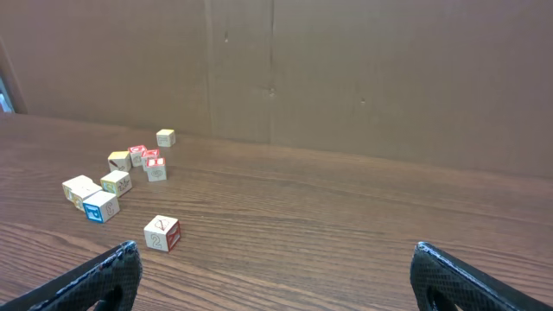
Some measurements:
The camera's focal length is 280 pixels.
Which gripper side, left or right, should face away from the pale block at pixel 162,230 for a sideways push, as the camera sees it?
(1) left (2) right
(2) right
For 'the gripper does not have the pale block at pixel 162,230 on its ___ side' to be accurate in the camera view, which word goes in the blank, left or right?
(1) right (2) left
(1) right
